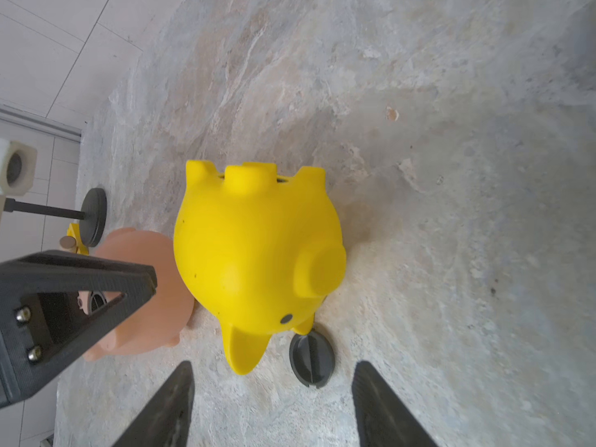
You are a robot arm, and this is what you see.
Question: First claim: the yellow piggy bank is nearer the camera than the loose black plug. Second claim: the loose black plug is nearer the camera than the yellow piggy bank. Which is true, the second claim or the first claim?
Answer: the first claim

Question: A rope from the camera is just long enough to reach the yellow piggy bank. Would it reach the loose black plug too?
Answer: no

